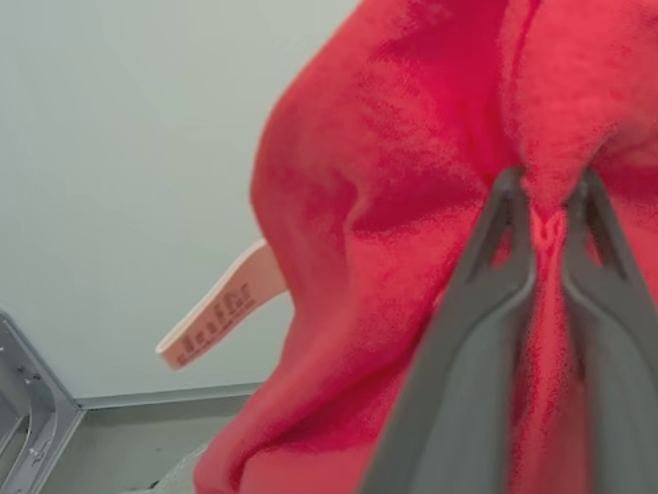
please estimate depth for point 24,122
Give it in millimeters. 556 millimeters
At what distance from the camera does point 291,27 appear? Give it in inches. 18.2 inches
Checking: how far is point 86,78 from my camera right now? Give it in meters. 0.511 meters
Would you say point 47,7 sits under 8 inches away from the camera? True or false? false
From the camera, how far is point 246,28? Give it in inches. 18.4 inches
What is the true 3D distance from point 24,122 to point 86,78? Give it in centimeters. 7.5 centimeters
